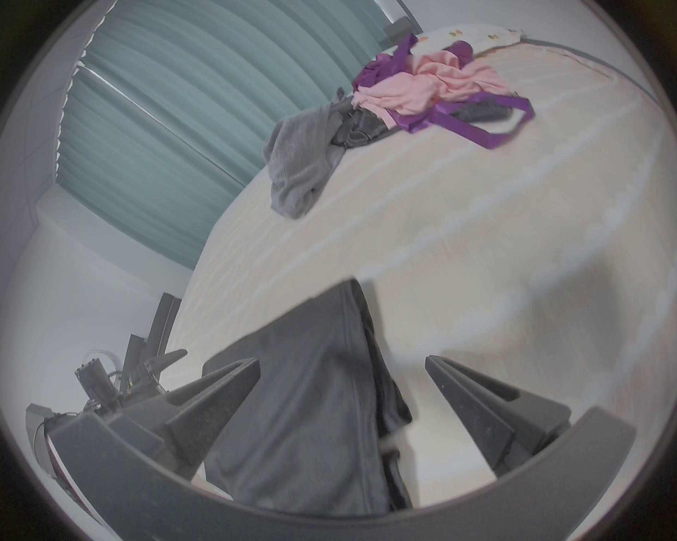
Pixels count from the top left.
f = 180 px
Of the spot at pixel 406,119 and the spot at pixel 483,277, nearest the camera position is the spot at pixel 483,277.
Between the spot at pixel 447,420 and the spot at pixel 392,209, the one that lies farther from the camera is the spot at pixel 392,209.
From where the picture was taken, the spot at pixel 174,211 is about 1451 mm away.
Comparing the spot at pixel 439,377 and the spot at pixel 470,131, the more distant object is the spot at pixel 470,131.
